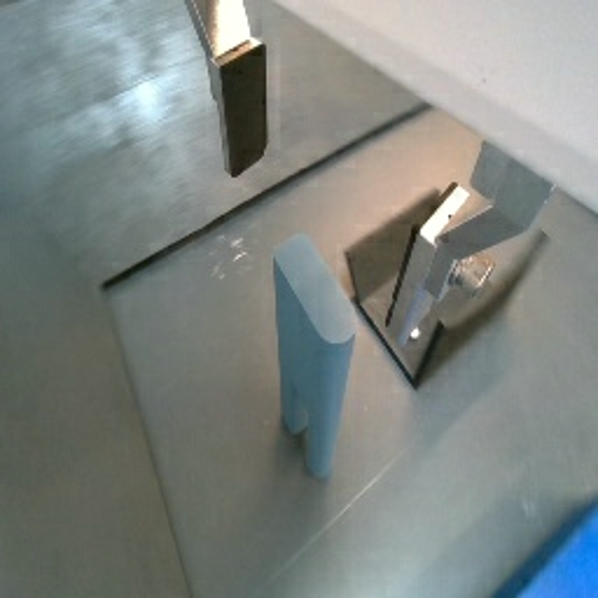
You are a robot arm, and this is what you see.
[request] Which is closer to where the photo was taken from, the spot at pixel x=423, y=176 or the spot at pixel x=491, y=444?
[reply] The spot at pixel x=491, y=444.
[request] Of the spot at pixel x=416, y=143 and the spot at pixel x=190, y=251, which has the smaller depth?
[reply] The spot at pixel x=190, y=251.
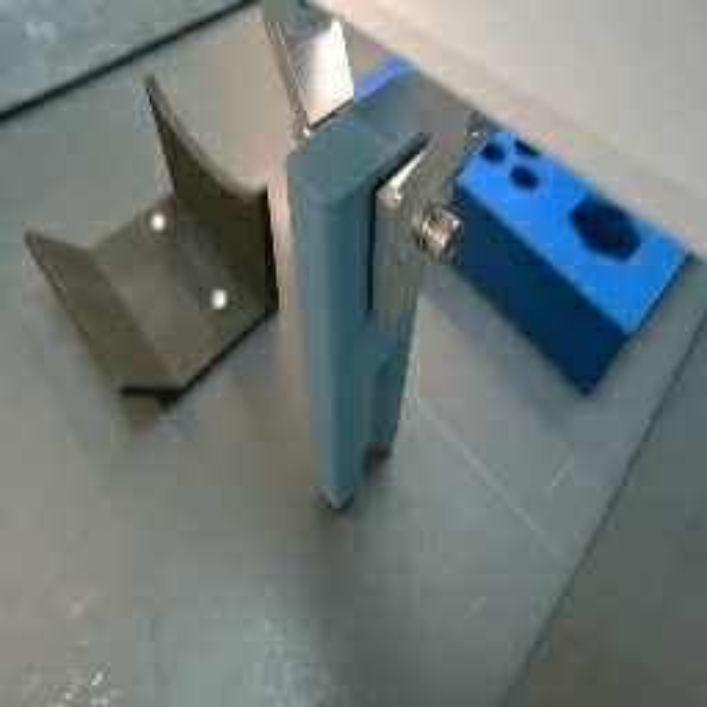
[request] Which is closer to where the photo was taken from, the spot at pixel x=153, y=156 or the spot at pixel x=437, y=556?
[reply] The spot at pixel x=437, y=556.
[request] Of the spot at pixel x=211, y=443 and the spot at pixel x=150, y=167, which has the smaller depth?
[reply] The spot at pixel x=211, y=443.
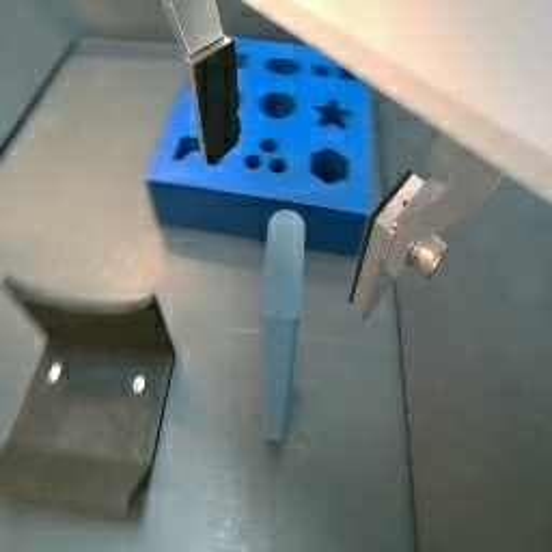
[request] Which is closer to where the photo was taken from, the spot at pixel x=100, y=26 or the spot at pixel x=143, y=341?
[reply] The spot at pixel x=143, y=341.
[request] Of the spot at pixel x=158, y=460 and the spot at pixel x=419, y=214, which has the smaller depth?
[reply] The spot at pixel x=419, y=214.
